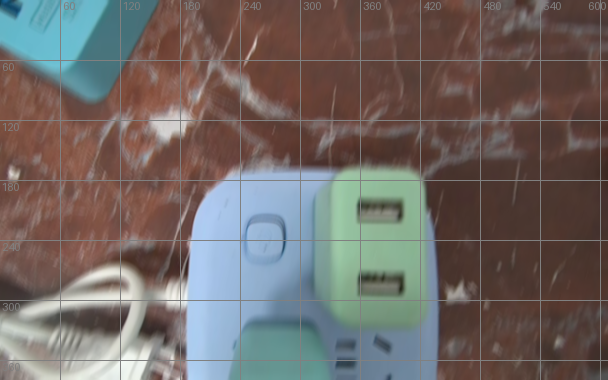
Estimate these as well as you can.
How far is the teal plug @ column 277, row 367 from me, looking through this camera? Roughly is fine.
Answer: 3 inches
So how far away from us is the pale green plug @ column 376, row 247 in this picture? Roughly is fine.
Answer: 4 inches
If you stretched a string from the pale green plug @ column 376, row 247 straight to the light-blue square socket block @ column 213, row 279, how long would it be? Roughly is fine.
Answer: 3 inches
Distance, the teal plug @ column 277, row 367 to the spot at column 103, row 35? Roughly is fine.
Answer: 6 inches
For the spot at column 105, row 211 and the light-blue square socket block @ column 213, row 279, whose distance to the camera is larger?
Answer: the spot at column 105, row 211
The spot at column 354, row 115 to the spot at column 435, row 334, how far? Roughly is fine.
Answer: 4 inches
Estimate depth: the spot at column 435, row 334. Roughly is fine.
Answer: 6 inches
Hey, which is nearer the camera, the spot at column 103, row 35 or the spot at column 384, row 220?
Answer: the spot at column 384, row 220
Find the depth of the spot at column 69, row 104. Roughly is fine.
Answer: 7 inches
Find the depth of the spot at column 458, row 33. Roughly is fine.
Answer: 8 inches
